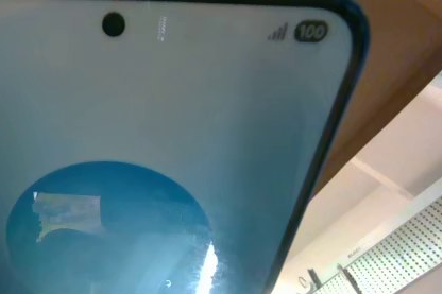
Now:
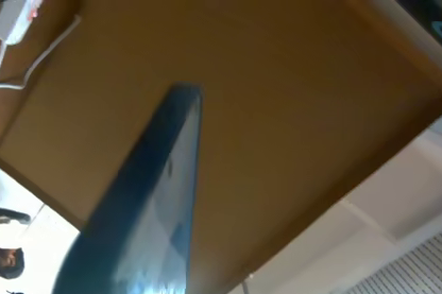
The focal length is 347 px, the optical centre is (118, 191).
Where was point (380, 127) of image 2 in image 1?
[391, 75]
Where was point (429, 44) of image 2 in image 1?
out of view
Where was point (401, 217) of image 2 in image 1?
[416, 171]
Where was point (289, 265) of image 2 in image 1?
[304, 233]
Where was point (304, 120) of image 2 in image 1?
hidden
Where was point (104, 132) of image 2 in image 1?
hidden
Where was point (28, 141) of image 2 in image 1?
hidden
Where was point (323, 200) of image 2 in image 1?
[336, 158]
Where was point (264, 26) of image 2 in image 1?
out of view
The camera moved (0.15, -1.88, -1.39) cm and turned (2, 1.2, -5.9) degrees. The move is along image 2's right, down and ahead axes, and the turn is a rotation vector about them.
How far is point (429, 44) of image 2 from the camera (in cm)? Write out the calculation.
Match in image 1: out of view, so can't triangulate
Depth ≈ 68.8 cm
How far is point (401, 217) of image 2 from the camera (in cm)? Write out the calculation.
Match in image 1: (416, 171)
Lens distortion: small
With the camera's turn undone = (416, 171) rotated by (-2, -1.2, 5.9) degrees = (403, 213)
Parallax in y = 213 − 217 = -4 px, too small to triangulate
Depth ≈ 182.4 cm
